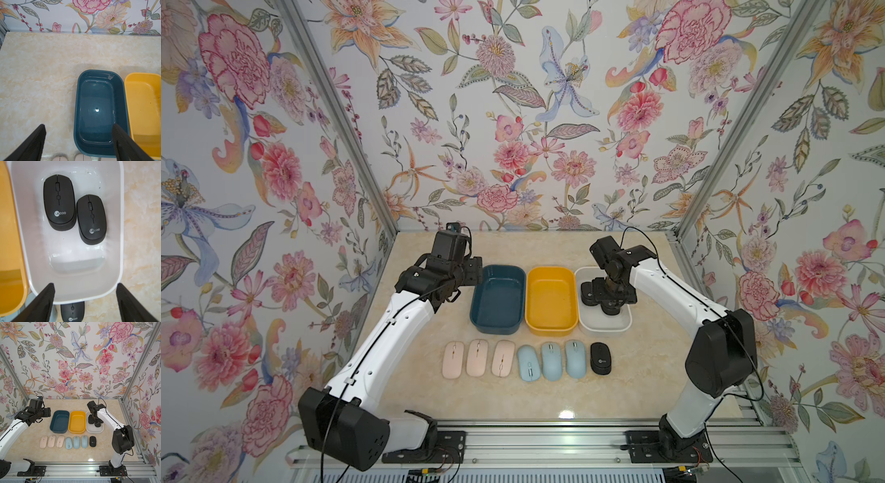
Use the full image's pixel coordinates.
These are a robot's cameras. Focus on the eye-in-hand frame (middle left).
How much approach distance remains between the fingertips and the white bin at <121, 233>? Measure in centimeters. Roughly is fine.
Around 8 cm.
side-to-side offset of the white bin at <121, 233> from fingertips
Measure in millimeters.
Right: 59 mm.
